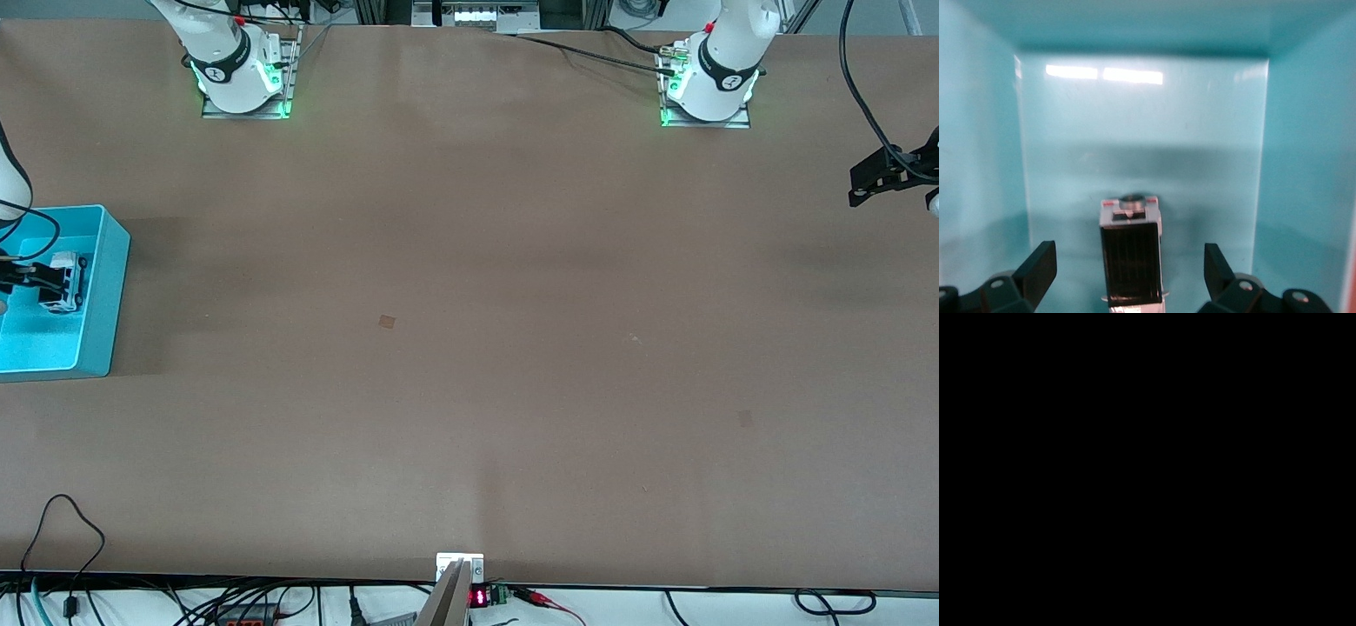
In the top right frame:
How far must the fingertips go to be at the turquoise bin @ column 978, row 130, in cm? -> approximately 13.0 centimetres
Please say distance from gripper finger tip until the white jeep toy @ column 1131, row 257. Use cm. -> approximately 2.8 centimetres
